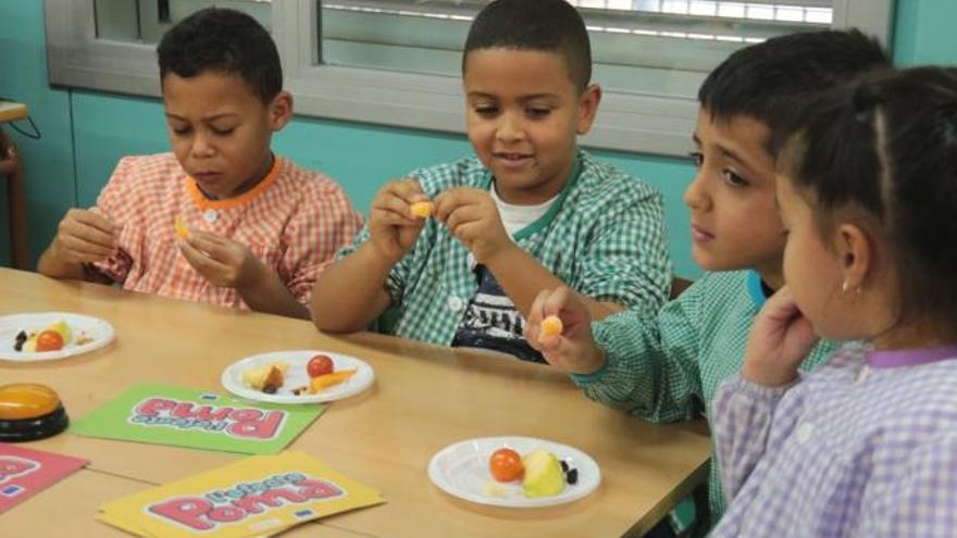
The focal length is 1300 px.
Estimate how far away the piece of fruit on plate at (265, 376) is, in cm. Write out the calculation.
Opposite edges: (243, 377), (285, 377)
Actual span ≈ 5.6 cm
Span in pixels = 285 - 243 = 42 px
Depth = focal length · actual span / span in pixels = 1300 · 5.6 / 42 = 173.3 cm
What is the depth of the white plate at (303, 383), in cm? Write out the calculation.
Opposite edges: (220, 377), (375, 377)
Actual span ≈ 20.5 cm
Span in pixels = 375 - 220 = 155 px
Depth = focal length · actual span / span in pixels = 1300 · 20.5 / 155 = 171.9 cm
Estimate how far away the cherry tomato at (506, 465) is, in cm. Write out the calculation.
Opposite edges: (488, 465), (524, 465)
Actual span ≈ 3.9 cm
Span in pixels = 524 - 488 = 36 px
Depth = focal length · actual span / span in pixels = 1300 · 3.9 / 36 = 140.8 cm
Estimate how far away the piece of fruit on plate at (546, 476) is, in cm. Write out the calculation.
Opposite edges: (542, 449), (542, 497)
Actual span ≈ 5.1 cm
Span in pixels = 497 - 449 = 48 px
Depth = focal length · actual span / span in pixels = 1300 · 5.1 / 48 = 138.1 cm
